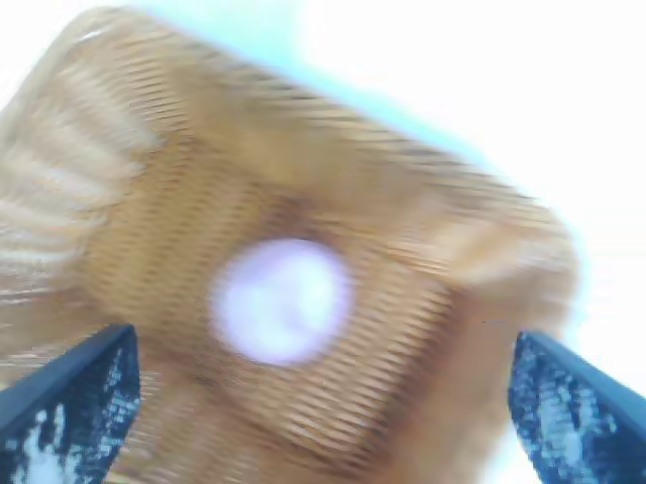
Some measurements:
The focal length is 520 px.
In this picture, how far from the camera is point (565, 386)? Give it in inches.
Approx. 3.9 inches
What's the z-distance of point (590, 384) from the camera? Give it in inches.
Approx. 3.7 inches
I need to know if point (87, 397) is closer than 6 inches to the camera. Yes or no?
Yes
